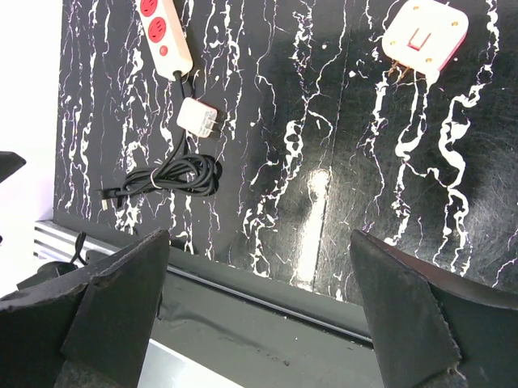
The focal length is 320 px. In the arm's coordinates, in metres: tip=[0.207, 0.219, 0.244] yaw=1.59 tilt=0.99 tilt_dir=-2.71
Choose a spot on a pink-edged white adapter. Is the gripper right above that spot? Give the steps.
Pink-edged white adapter: pixel (424, 33)
Where the gripper would land: (371, 215)
Error right in the image ≈ 0.057 m
Error up in the image ≈ 0.176 m
Image right, in the arm's axes = (cos(yaw), sin(yaw)) = (cos(1.59), sin(1.59)) = (-0.019, 1.000)
Image up, in the arm's axes = (-sin(yaw), cos(yaw)) = (-1.000, -0.019)
Move = error right × image right + error up × image up = 0.057 × (-0.019, 1.000) + 0.176 × (-1.000, -0.019) = (-0.177, 0.054) m
New position = tip + move = (0.207, 0.219) + (-0.177, 0.054) = (0.030, 0.273) m
Distance to move = √((-0.177)² + 0.054²) = 0.185 m
Lined up (within 0.02 m)? 0.185 ≥ 0.02, so no
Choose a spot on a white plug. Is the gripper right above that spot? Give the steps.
White plug: pixel (197, 119)
Where the gripper would land: (371, 215)
Error right in the image ≈ -0.217 m
Error up in the image ≈ 0.128 m
Image right, in the arm's axes = (cos(yaw), sin(yaw)) = (cos(1.59), sin(1.59)) = (-0.019, 1.000)
Image up, in the arm's axes = (-sin(yaw), cos(yaw)) = (-1.000, -0.019)
Move = error right × image right + error up × image up = -0.217 × (-0.019, 1.000) + 0.128 × (-1.000, -0.019) = (-0.124, -0.219) m
New position = tip + move = (0.207, 0.219) + (-0.124, -0.219) = (0.083, 0.000) m
Distance to move = √((-0.124)² + (-0.219)²) = 0.252 m
Lined up (within 0.02 m)? 0.252 ≥ 0.02, so no
